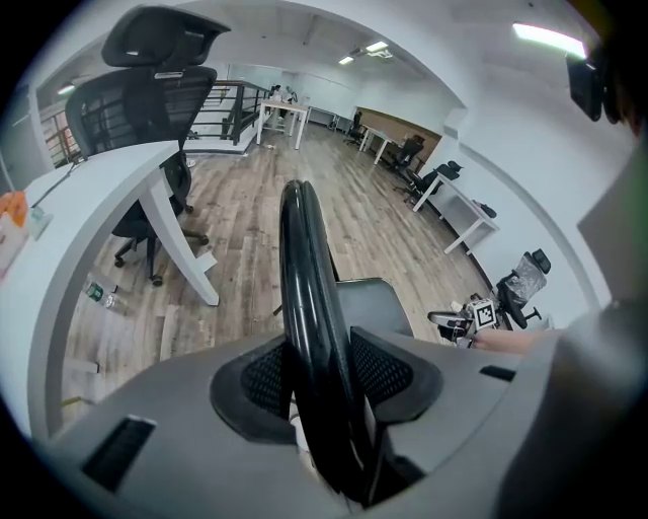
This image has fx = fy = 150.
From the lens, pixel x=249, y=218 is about 116 centimetres away.
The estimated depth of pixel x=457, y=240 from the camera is 166 centimetres.
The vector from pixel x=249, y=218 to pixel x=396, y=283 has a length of 134 centimetres.
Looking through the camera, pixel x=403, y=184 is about 317 centimetres away.
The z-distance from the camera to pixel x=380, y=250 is 141 centimetres.
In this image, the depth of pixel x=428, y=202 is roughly 290 centimetres.
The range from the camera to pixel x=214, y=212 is 109 centimetres.
